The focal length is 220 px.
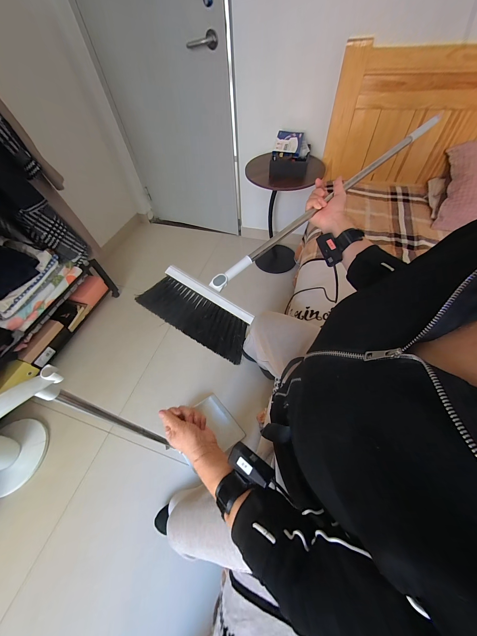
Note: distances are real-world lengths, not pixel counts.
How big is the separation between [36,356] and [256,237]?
1.527 meters

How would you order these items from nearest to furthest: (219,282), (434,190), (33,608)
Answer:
(219,282)
(434,190)
(33,608)

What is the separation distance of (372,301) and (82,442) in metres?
1.625

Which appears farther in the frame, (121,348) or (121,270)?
(121,270)

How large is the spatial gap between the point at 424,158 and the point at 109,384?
2078 millimetres

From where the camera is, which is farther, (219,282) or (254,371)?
(254,371)

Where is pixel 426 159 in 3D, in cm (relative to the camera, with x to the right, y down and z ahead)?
(87.2, -73.6, 103.1)

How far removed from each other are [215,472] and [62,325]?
4.015ft

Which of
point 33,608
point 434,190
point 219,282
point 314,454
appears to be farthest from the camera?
point 33,608

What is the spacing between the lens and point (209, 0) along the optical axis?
90.9 cm

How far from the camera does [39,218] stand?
950mm

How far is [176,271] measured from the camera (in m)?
0.494

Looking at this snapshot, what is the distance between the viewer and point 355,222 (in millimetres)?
999

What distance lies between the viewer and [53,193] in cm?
91.6

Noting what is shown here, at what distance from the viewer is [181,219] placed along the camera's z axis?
1997mm

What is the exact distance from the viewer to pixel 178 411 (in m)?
0.442

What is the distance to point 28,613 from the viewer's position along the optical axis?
4.021ft

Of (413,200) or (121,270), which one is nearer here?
(413,200)

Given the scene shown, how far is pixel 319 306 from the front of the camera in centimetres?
74.7

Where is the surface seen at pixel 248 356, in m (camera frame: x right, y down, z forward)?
(0.047, 0.190, 1.096)

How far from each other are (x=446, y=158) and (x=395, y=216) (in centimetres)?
35.5

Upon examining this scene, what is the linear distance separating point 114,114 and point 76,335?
1364 mm

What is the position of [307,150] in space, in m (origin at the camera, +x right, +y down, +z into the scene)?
(0.346, -0.837, 1.109)
